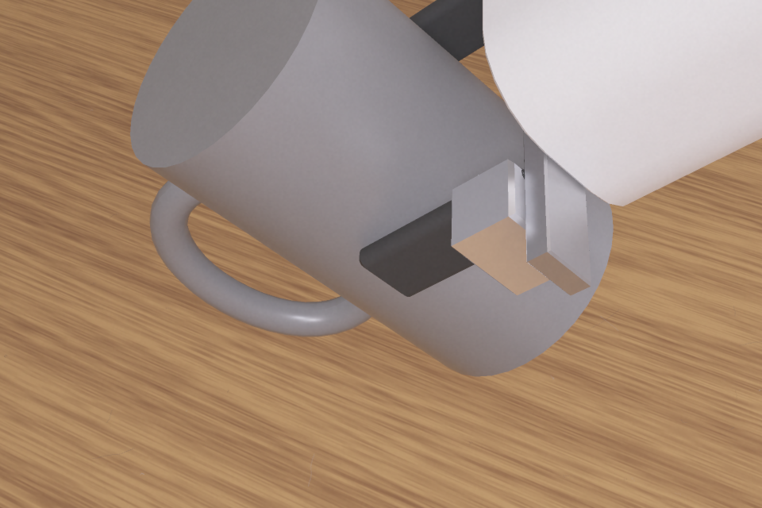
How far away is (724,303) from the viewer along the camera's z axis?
0.812 m

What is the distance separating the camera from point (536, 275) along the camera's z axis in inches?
11.18

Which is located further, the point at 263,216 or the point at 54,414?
the point at 54,414

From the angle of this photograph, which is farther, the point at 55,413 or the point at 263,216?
the point at 55,413

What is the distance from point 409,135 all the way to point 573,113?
0.043m

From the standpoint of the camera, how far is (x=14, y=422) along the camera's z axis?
73.2 centimetres

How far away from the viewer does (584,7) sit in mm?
260

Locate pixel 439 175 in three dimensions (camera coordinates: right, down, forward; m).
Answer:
(0.013, -0.018, 0.303)

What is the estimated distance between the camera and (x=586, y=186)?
0.931 ft

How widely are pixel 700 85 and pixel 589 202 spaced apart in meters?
0.083

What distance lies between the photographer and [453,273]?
0.994 feet

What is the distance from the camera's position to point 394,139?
294 mm

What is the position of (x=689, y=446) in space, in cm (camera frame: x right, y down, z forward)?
(16.7, 10.4, 71.6)

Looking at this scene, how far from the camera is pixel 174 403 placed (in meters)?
0.744

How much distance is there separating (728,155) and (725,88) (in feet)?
2.315

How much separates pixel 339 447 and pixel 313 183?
1.450 feet

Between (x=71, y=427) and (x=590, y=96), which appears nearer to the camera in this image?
(x=590, y=96)
